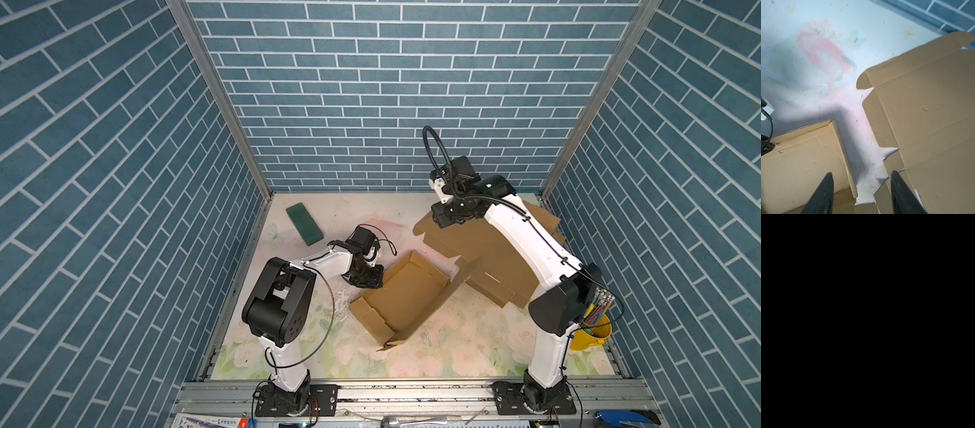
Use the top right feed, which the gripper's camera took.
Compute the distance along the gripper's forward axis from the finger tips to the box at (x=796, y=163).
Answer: 16.5 centimeters.
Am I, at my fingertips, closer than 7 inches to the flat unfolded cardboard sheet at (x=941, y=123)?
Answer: No.
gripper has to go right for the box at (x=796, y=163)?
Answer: No.
